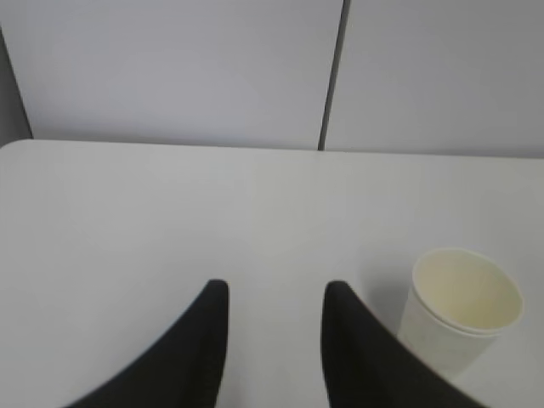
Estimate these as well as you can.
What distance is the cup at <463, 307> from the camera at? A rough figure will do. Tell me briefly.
Its depth is about 32 cm.

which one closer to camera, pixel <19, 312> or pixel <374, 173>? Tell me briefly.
Pixel <19, 312> is closest.

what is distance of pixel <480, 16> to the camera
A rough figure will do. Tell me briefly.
It's 49 cm away.

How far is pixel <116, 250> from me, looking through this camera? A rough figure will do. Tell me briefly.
I'd say 42 cm.

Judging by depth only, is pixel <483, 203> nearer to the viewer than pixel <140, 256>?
no

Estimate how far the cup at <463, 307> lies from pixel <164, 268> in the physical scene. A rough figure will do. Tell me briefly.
~26 cm

